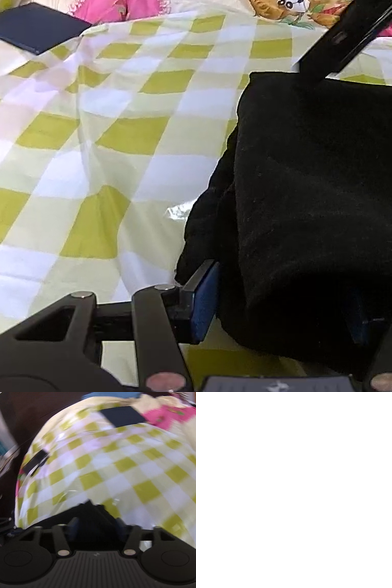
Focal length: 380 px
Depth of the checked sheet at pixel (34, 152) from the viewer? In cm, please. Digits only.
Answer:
34.1
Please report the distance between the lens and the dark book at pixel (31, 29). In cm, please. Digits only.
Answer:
59.5
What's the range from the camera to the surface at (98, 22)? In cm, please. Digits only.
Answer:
71.5
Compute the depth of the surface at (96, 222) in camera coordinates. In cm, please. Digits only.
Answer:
26.7
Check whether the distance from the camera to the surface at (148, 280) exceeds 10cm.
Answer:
yes
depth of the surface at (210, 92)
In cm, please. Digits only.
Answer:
38.9
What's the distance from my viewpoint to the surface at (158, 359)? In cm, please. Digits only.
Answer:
7.1
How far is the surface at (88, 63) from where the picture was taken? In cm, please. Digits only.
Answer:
49.1
